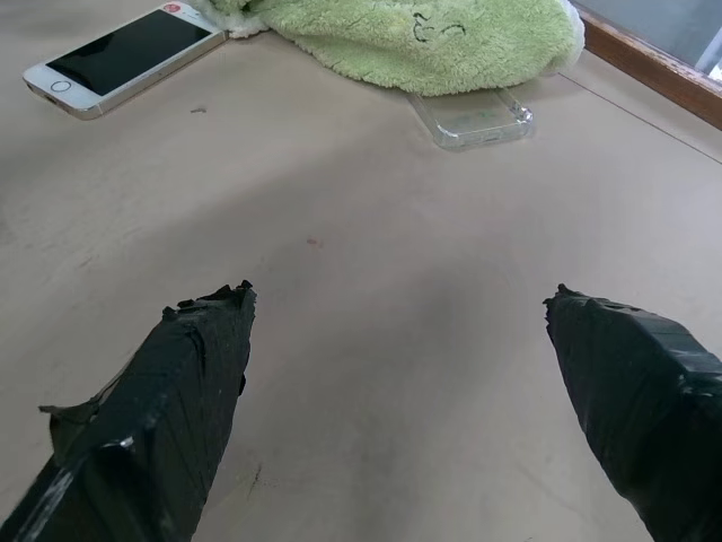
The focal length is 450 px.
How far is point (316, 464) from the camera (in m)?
0.14
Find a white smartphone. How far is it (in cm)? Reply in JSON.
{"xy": [94, 78], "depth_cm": 24.9}
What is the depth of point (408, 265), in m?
0.18
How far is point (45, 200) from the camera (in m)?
0.20
